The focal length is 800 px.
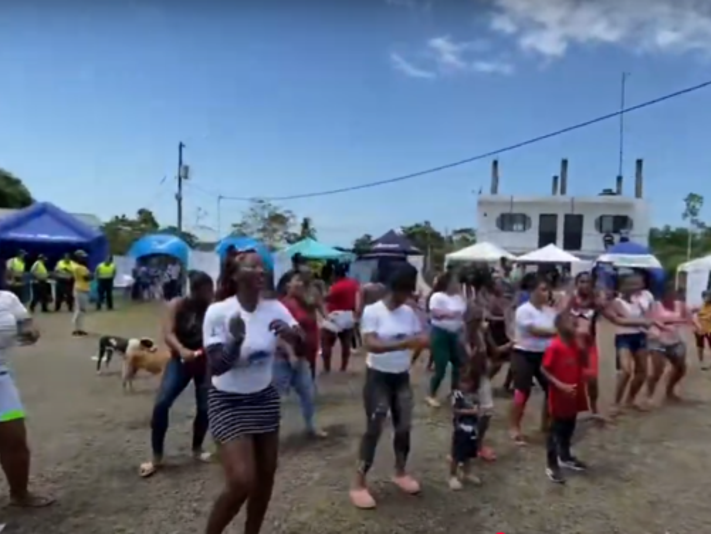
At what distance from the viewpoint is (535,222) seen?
145 ft

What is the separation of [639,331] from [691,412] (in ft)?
3.83

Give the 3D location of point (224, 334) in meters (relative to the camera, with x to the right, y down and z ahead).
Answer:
(-0.59, 0.30, 3.61)

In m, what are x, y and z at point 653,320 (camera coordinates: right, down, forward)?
(2.93, 0.52, 7.73)

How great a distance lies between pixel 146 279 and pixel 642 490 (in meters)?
20.9

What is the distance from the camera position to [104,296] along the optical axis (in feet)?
67.8

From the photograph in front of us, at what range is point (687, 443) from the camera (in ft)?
21.8

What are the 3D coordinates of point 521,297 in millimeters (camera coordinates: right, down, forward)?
(1985, 365, 9450)

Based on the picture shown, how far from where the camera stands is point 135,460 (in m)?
5.91

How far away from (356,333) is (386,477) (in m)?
6.35

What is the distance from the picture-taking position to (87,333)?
1459cm

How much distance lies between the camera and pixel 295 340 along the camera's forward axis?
379cm

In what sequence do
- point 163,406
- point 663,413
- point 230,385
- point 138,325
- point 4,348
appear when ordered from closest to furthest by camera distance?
point 230,385, point 4,348, point 163,406, point 663,413, point 138,325

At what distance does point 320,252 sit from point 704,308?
518 inches

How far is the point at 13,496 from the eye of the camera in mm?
4810

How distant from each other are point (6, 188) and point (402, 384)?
185 feet

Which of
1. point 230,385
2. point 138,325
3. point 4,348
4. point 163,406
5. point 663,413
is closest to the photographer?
point 230,385

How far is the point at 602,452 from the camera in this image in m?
6.27

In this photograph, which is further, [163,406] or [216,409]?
[163,406]

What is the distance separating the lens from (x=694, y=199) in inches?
2147

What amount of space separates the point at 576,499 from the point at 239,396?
8.52 feet

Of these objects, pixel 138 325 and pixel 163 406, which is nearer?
pixel 163 406

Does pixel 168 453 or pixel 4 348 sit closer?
pixel 4 348
